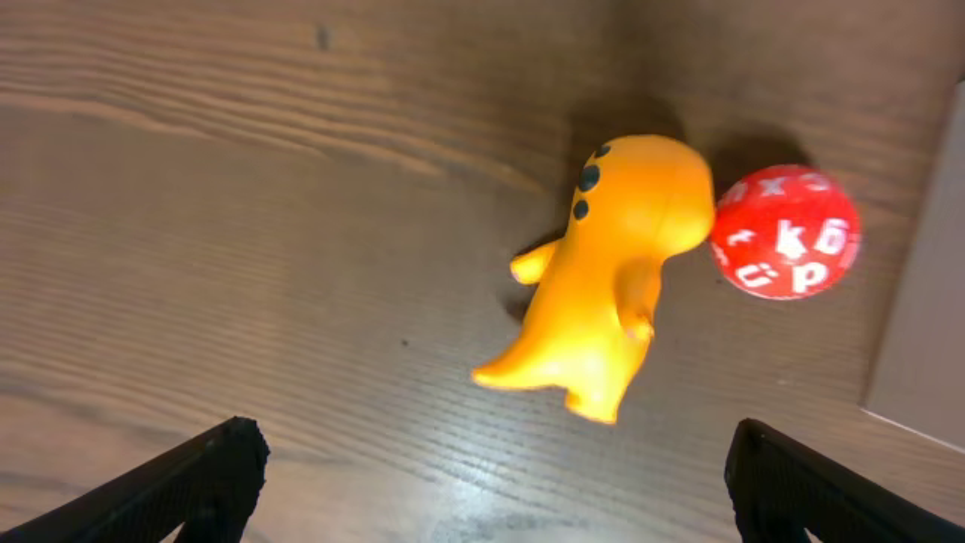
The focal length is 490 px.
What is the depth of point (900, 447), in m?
0.259
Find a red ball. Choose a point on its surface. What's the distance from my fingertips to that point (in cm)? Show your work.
Where the fingertips would meet: pixel (482, 446), depth: about 9.5 cm
Red ball: pixel (786, 236), depth: about 21.0 cm
Ahead = object depth - fingertip depth = 21.0 - 9.5 = 11.5 cm
Right of the fingertips: about 13.0 cm
Down from the fingertips: about -5.0 cm
Total distance = sqrt(ahead^2 + right^2 + down^2) = sqrt(11.5^2 + 13.0^2 + (-5.0)^2) = 18.1 cm
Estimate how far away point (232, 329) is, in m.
0.306
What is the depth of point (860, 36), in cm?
26.6
